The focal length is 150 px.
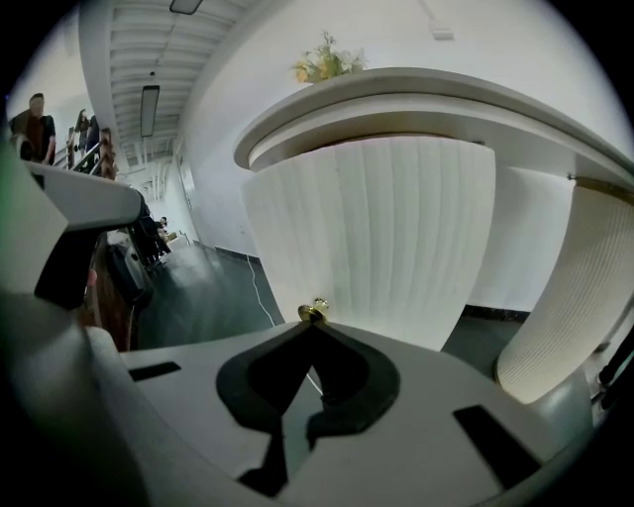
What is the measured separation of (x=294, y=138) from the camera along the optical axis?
0.394 ft

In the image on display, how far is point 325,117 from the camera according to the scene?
3.68 inches

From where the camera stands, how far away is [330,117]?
0.303 feet

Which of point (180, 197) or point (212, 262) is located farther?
point (180, 197)

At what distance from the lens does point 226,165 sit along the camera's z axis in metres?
1.222

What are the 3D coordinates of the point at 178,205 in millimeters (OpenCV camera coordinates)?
(-3550, -1126, 2985)

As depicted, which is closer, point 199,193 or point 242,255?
point 242,255

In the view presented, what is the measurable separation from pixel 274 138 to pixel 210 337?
109.1cm

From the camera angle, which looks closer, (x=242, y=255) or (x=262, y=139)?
(x=262, y=139)

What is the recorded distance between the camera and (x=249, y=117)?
834 millimetres

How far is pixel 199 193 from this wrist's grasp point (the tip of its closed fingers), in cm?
273.9

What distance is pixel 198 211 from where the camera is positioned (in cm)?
224.6

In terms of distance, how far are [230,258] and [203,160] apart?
1.341 m

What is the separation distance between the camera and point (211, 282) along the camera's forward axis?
4.420ft

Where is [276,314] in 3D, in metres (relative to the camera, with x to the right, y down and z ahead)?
(-0.241, 0.404, 0.863)

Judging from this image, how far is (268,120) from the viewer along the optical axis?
0.102 meters

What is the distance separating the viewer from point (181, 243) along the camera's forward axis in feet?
11.621

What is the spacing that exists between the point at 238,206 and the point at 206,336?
114.9 centimetres

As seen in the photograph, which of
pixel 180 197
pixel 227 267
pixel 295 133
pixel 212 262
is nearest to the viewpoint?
pixel 295 133

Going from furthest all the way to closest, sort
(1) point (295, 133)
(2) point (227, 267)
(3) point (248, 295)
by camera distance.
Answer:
(2) point (227, 267)
(3) point (248, 295)
(1) point (295, 133)

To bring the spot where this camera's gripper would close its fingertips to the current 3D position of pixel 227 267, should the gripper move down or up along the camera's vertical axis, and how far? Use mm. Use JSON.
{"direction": "down", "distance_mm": 170}

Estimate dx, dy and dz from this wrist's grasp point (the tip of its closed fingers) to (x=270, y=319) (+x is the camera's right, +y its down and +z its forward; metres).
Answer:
(-0.265, 0.372, 0.727)

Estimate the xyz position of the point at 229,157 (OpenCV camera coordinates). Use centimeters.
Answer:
(-80.2, -84.4, 114.7)

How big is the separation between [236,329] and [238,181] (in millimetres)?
1190

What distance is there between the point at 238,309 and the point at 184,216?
3531mm

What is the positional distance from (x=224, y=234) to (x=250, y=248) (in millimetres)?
638
